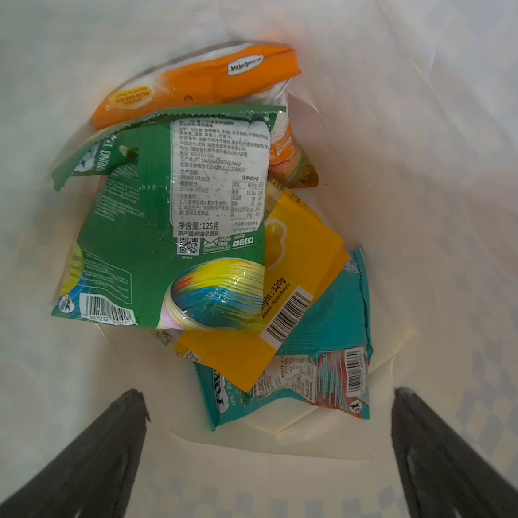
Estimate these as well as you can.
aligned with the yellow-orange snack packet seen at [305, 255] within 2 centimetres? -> No.
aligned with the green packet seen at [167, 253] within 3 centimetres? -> No.
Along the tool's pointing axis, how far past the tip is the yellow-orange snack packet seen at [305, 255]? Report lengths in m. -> It's 0.124 metres.
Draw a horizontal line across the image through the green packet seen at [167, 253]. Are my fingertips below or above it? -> In the image, the fingertips are below the green packet seen at [167, 253].
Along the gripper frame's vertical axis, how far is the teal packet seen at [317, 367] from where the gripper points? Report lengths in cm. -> Shift 10.5 centimetres down.
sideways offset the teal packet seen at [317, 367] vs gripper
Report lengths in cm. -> Estimate: 4.4 centimetres right.
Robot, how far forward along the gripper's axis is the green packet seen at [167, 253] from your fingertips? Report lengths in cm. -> About 7.8 centimetres, forward only.
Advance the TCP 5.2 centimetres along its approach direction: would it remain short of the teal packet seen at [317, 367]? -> Yes.
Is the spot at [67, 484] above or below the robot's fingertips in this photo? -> The spot at [67, 484] appears below the robot's fingertips in the photo.
